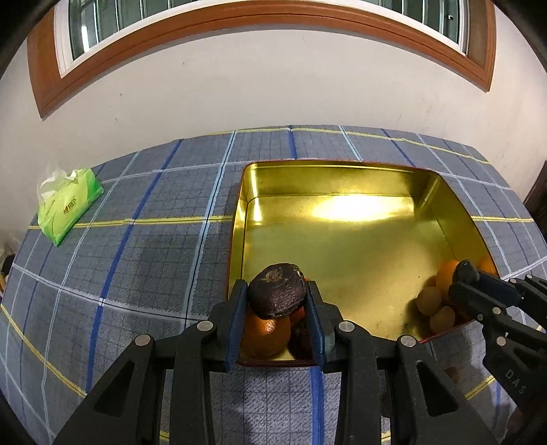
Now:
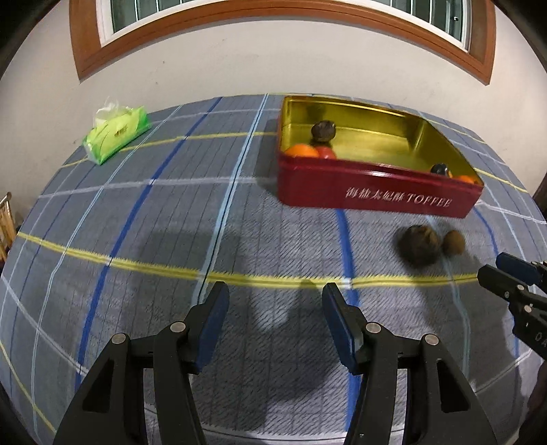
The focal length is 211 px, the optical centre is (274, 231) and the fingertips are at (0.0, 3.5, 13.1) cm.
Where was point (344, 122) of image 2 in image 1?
[328, 186]
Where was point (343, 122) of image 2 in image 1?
[328, 186]
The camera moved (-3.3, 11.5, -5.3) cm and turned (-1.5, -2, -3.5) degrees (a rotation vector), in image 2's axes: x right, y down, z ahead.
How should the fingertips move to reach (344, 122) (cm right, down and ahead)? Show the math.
Same point in image 1: (328, 186)
Lens distortion: too large to triangulate
Depth by eye ≈ 27.6 cm
Right of the camera ≈ 10.6 cm
Down from the camera ≈ -16.6 cm
From the fingertips = (right, down, depth) - fingertips = (10.6, -16.6, 27.6) - (0.0, 3.5, 13.1) = (10.6, -20.1, 14.5) cm
Between the fingers? no
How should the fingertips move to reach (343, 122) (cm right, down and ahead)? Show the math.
Same point in image 1: (328, 186)
Lens distortion: too large to triangulate
Depth by eye ≈ 27.7 cm
Right of the camera ≈ 10.5 cm
Down from the camera ≈ -16.6 cm
From the fingertips = (right, down, depth) - fingertips = (10.5, -16.6, 27.7) - (0.0, 3.5, 13.1) = (10.5, -20.1, 14.6) cm
Between the fingers? no
